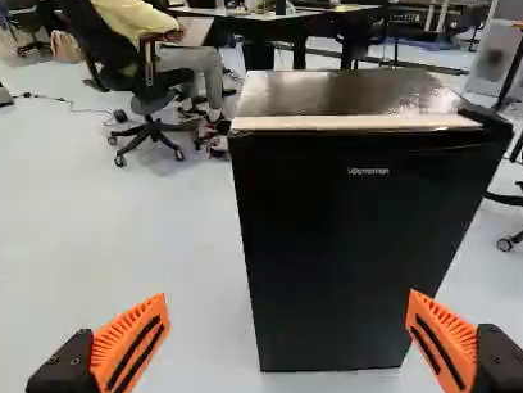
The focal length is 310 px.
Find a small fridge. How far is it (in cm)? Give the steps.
Position in the image: (345, 234)
Edge pixels: (240, 222), (473, 218)
Span in the image = sqrt((473 - 240)**2 + (222 - 218)**2) = 233 px
Physical span ~ 46.1 cm
Depth = focal length * physical span / span in the image = 310 * 46.1 / 233 = 61.3 cm
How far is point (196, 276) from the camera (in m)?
1.318
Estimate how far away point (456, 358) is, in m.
0.129
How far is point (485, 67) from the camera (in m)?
3.104
